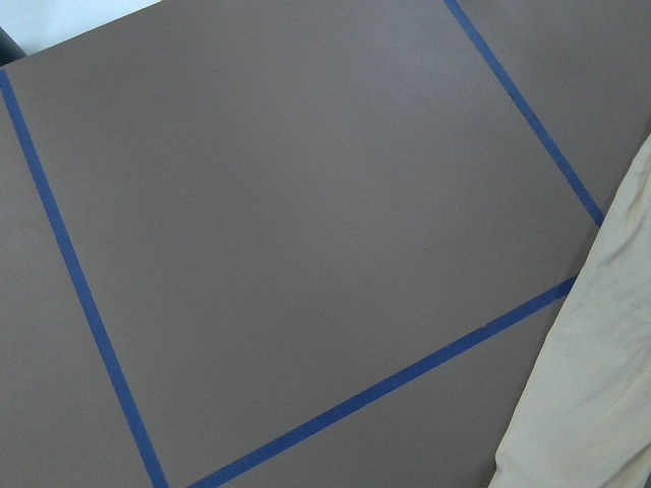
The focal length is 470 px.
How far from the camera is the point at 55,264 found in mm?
378

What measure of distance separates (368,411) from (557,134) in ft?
0.93

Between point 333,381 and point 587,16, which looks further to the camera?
point 587,16

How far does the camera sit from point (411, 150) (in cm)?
40.6

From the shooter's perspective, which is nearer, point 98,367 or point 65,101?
point 98,367

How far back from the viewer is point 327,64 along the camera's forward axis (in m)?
0.43

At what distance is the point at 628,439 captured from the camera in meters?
0.35

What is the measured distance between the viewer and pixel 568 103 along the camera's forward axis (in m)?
0.42

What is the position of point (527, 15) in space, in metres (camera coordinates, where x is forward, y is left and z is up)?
(0.442, -0.189, 0.217)

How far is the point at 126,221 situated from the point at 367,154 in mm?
208

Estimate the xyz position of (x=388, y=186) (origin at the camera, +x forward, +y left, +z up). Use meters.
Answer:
(0.398, -0.052, 0.051)

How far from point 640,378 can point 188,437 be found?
34.4 centimetres

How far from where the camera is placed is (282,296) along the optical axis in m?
0.37

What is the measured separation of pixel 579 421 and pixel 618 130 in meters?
0.25

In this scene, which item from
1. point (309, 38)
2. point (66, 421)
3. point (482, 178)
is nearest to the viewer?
point (66, 421)

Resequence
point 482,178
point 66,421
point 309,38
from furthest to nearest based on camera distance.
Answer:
point 309,38, point 482,178, point 66,421

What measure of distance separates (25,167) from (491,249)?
1.294ft

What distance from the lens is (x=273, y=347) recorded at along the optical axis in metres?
0.36

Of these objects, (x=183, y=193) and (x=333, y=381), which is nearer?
(x=333, y=381)

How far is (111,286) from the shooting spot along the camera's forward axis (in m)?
0.37

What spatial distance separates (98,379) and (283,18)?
0.35m

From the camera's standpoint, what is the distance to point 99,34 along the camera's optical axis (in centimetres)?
43.1

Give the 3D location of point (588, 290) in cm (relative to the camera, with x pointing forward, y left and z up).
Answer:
(37.5, -20.8, -3.5)
